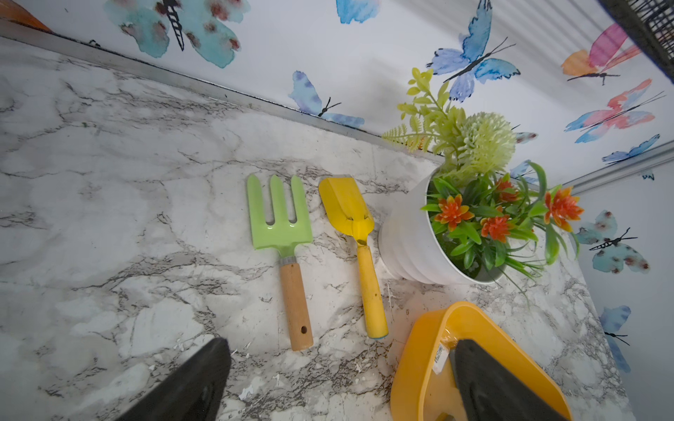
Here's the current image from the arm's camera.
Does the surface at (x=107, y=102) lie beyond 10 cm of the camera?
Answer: yes
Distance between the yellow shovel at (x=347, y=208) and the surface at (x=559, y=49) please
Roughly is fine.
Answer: It's about 35 cm.
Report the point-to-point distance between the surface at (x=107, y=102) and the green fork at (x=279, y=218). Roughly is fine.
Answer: About 21 cm, straight-line.
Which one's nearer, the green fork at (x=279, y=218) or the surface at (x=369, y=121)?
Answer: That's the green fork at (x=279, y=218).
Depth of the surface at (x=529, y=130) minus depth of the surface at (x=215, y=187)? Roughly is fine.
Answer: Roughly 19 cm farther from the camera.
